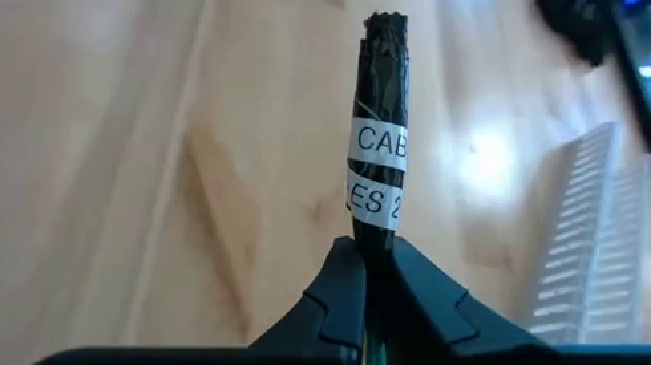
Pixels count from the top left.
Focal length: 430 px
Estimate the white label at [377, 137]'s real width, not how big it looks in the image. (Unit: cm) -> approximately 1.2cm
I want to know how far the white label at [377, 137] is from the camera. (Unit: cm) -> approximately 9.1cm
